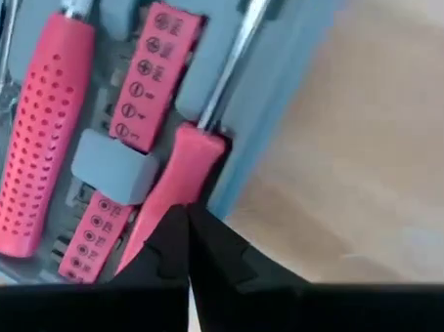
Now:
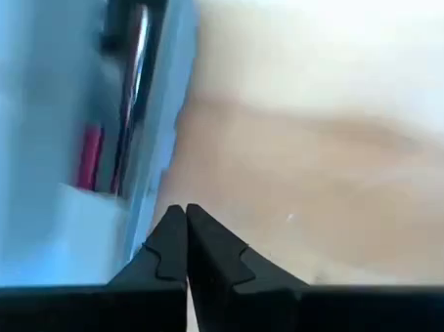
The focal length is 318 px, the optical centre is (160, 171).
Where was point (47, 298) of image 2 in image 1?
on the gripper
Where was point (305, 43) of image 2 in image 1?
out of view
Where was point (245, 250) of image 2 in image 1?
on the gripper
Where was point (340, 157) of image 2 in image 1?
out of view
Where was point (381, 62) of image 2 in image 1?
out of view
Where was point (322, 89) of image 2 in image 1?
out of view
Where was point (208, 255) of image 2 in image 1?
on the gripper
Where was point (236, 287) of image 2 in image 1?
on the gripper
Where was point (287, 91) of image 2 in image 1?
out of view
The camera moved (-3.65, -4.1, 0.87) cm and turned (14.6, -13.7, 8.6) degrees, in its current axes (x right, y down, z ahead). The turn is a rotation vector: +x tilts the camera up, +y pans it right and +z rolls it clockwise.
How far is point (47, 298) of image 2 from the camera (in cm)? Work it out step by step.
Match in image 1: it moves with the camera, so can't triangulate
Estimated depth ≈ 3.5 cm
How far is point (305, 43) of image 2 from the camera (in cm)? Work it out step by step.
Match in image 1: out of view, so can't triangulate
Estimated depth ≈ 11.7 cm
